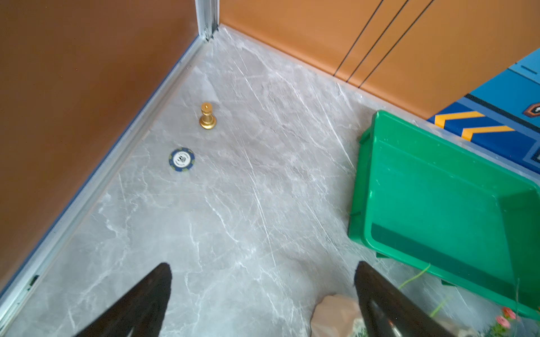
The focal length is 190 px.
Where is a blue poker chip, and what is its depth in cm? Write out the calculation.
Position in the image: (181, 159)
Edge pixels: (178, 148), (184, 170)
Apparent size = sqrt((184 - 178)^2 + (170 - 148)^2) = 23 px
Real size ≈ 3.7 cm
Depth = focal length * real size / apparent size = 190 * 3.7 / 23 = 30.6 cm
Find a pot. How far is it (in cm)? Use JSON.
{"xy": [336, 315], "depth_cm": 23.6}
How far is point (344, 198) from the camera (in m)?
0.354
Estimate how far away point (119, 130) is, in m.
0.337
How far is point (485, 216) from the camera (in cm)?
40.4
